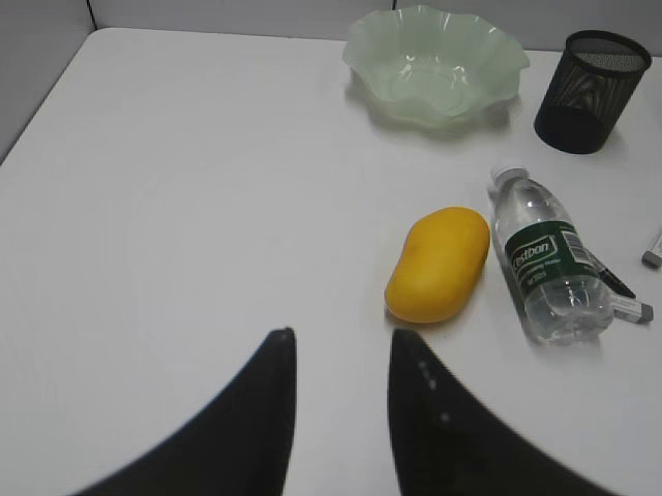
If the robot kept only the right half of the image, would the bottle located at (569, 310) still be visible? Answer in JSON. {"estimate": "yes"}
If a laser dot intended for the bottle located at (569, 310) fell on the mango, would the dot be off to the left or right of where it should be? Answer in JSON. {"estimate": "left"}
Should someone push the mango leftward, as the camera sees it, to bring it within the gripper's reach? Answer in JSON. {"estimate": "yes"}
